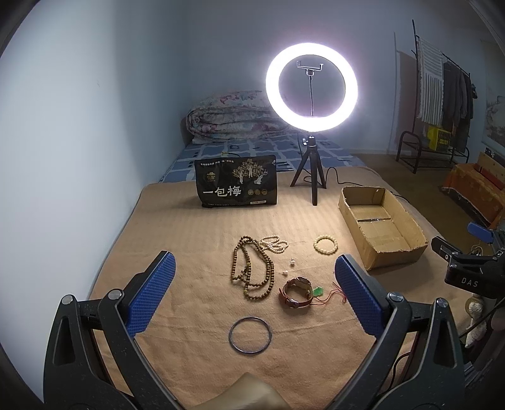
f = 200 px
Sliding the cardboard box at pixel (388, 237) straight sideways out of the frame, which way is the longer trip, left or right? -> left
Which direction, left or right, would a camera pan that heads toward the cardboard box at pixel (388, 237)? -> right
